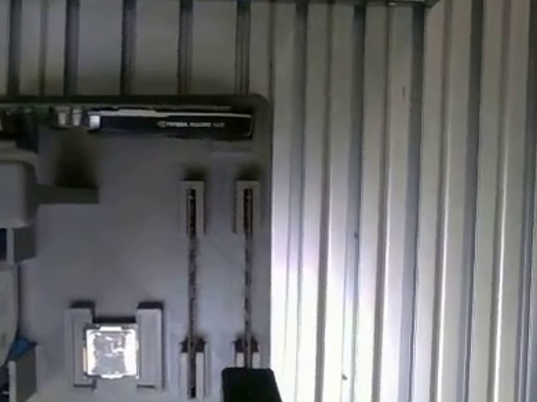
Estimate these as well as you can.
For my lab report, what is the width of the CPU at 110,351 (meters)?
0.036 meters
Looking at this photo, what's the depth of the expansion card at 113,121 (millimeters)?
293 millimeters
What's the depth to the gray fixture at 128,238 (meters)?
0.366 meters
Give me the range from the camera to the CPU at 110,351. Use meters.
0.359 meters
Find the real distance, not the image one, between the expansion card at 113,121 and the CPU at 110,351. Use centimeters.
15.5 centimeters
